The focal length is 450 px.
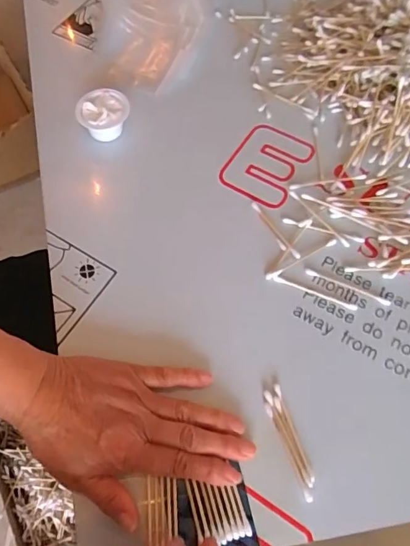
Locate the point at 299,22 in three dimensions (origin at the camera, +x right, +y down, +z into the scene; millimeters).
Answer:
(105, -293, 547)

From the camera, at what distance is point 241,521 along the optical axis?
32.0 cm

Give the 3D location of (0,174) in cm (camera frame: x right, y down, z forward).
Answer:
(-44.6, -21.4, 92.2)

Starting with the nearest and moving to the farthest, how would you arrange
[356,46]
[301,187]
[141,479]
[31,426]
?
1. [31,426]
2. [141,479]
3. [301,187]
4. [356,46]

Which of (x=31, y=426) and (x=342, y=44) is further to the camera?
(x=342, y=44)

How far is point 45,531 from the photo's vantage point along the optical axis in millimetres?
638

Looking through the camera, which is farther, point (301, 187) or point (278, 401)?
point (301, 187)

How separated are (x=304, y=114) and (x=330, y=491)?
35.8 cm

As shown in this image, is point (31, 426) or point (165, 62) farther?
point (165, 62)

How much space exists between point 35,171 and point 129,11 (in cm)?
49.5

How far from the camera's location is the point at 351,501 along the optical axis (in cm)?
33.5

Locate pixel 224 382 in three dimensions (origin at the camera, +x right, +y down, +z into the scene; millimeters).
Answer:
(13, 87, 365)

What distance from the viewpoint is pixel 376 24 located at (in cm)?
49.6

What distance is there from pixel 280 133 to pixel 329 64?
9.2 centimetres

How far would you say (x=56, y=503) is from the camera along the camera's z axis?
2.088ft

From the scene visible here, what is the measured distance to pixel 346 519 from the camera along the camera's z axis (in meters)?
0.33

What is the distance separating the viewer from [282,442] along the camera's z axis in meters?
0.35

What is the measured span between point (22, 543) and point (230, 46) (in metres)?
0.73

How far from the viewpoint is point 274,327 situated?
1.269ft

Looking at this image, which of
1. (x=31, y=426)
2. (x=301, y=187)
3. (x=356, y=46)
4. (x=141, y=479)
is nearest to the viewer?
(x=31, y=426)

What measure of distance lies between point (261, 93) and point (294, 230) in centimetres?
17.2

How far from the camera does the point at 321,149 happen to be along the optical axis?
0.48m

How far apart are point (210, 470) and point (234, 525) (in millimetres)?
39
